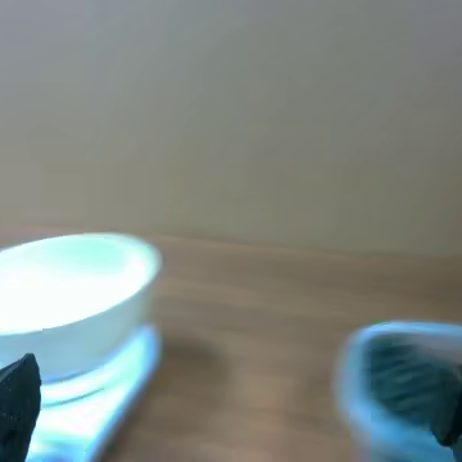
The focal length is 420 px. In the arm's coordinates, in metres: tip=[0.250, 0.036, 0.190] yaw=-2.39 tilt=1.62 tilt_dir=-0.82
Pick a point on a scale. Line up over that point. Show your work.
Scale: at (89, 399)
Going straight down, the gripper lands: below the picture
Gap right in the picture: about -0.117 m
Gap up in the picture: about 0.176 m
Picture right, in the arm's axes = (cos(yaw), sin(yaw)) = (cos(-2.39), sin(-2.39)) = (-0.731, -0.683)
Picture up, in the arm's axes = (-sin(yaw), cos(yaw)) = (0.683, -0.731)
Move = gap right * picture right + gap up * picture up = -0.117 * (-0.731, -0.683) + 0.176 * (0.683, -0.731) = (0.206, -0.049) m
Target = tip + move = (0.250, 0.036) + (0.206, -0.049) = (0.456, -0.013) m
Length of the move = sqrt(0.206^2 + (-0.049)^2) = 0.212 m
Already lined up (within 0.02 m)? 0.212 >= 0.02, so no
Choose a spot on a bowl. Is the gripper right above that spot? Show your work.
Bowl: at (49, 300)
Going straight down, the gripper lands: below the picture
Gap right in the picture: about -0.191 m
Gap up in the picture: about 0.282 m
Picture right, in the arm's axes = (cos(yaw), sin(yaw)) = (cos(-2.39), sin(-2.39)) = (-0.731, -0.683)
Picture up, in the arm's axes = (-sin(yaw), cos(yaw)) = (0.683, -0.731)
Move = gap right * picture right + gap up * picture up = -0.191 * (-0.731, -0.683) + 0.282 * (0.683, -0.731) = (0.332, -0.076) m
Target = tip + move = (0.250, 0.036) + (0.332, -0.076) = (0.582, -0.040) m
Length of the move = sqrt(0.332^2 + (-0.076)^2) = 0.341 m
Lined up (within 0.02 m)? 0.341 >= 0.02, so no
